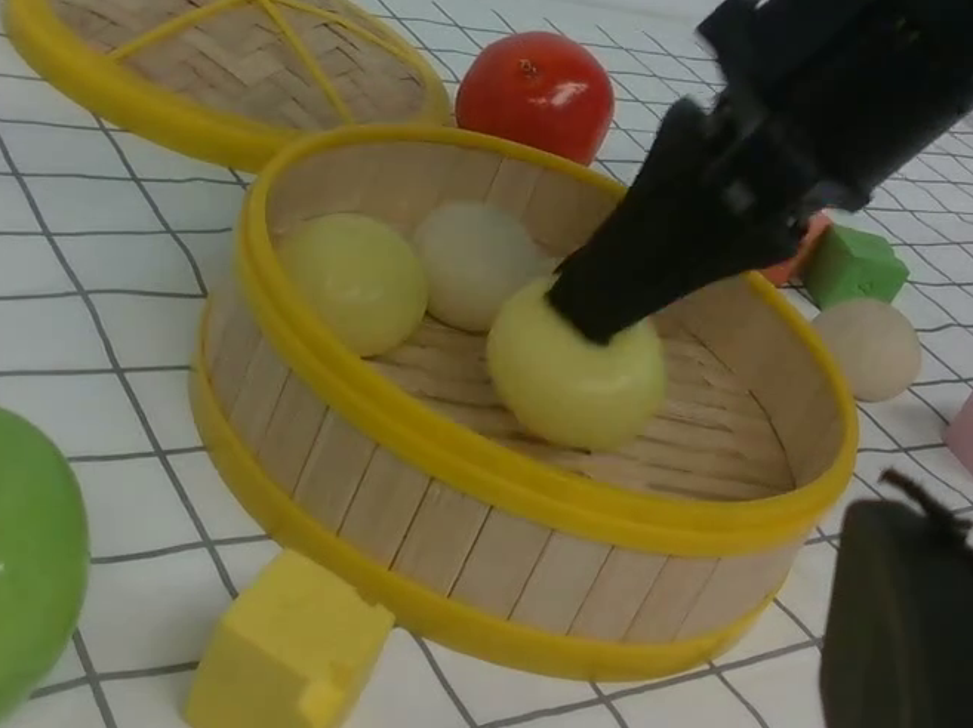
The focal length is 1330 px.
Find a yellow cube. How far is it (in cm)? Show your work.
Location: (295, 642)
Edges: (219, 623), (349, 708)
Size in pixels = sqrt((349 - 219)^2 + (708 - 623)^2) = 155 px
Real size: about 3.9 cm
Distance from the camera = focal length * real size / size in pixels = 1330 * 3.9 / 155 = 33.5 cm
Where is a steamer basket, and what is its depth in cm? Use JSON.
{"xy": [585, 565], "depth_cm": 36.7}
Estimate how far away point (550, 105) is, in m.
0.633
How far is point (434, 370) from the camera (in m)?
0.444
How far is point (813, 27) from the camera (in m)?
0.363
